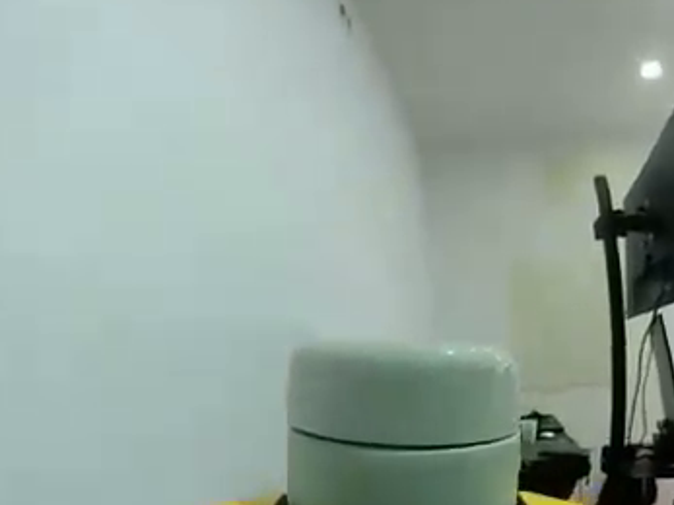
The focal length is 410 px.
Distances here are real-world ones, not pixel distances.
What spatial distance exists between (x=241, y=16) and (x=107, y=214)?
566mm

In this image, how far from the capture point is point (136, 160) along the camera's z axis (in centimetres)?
52.7

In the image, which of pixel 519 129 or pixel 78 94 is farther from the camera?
pixel 519 129

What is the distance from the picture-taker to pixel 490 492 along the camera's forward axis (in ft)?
0.23

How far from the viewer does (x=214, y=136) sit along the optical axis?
2.304 ft

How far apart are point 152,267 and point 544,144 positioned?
2.50m

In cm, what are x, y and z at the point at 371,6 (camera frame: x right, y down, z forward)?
(11.3, -107.0, 154.2)

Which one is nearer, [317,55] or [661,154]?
[661,154]

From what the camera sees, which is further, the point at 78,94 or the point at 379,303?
the point at 379,303

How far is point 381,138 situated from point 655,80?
1.58 m

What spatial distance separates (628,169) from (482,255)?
114.6cm

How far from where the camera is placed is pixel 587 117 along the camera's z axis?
2070 millimetres

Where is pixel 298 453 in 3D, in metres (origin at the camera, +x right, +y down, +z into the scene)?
(-0.010, 0.045, 0.085)

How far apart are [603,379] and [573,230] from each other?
0.92 m

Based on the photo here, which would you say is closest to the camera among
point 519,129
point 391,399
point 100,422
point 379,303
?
point 391,399

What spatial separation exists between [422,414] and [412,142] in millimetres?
2484

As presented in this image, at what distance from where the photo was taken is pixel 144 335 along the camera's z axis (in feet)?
1.66

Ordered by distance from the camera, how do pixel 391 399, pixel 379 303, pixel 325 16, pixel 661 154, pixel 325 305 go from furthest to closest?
pixel 379 303 → pixel 325 16 → pixel 325 305 → pixel 661 154 → pixel 391 399

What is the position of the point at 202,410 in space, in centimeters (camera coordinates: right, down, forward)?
(-21.6, 23.8, 58.4)

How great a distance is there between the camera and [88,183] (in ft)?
1.45

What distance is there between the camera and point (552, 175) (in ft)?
7.52

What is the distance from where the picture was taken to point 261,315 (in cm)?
78.6

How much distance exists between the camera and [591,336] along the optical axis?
201.2 cm
